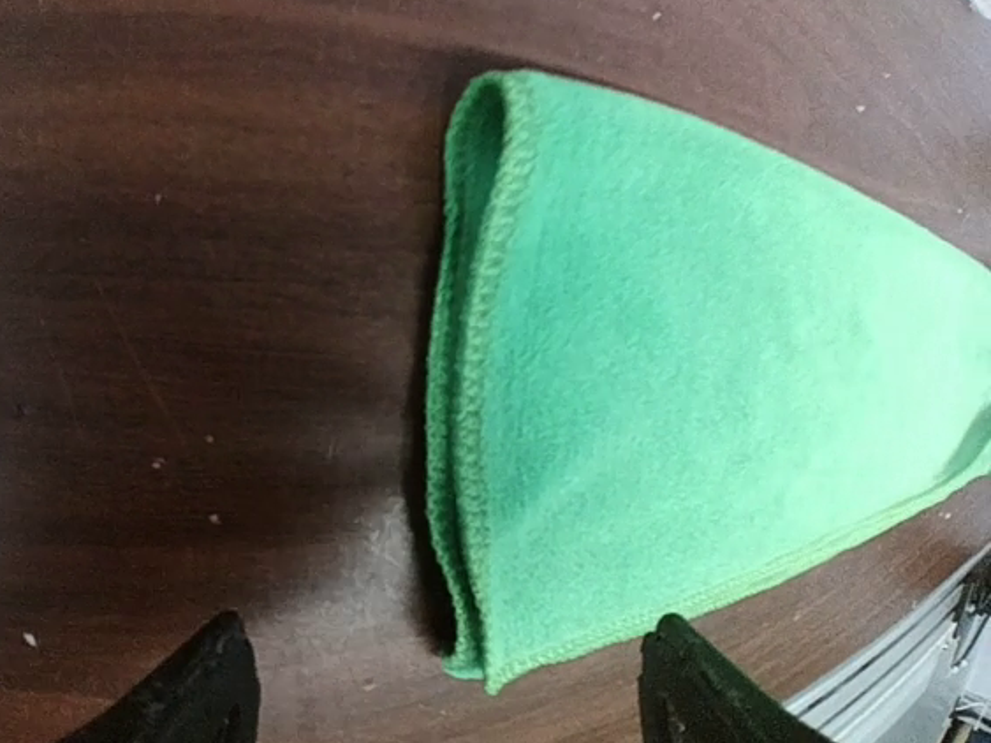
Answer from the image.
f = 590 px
The green towel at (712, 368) lies to the gripper's right.
Ignoring sideways offset, the green towel is ahead of the fingertips along the gripper's pointing direction by 8 cm.
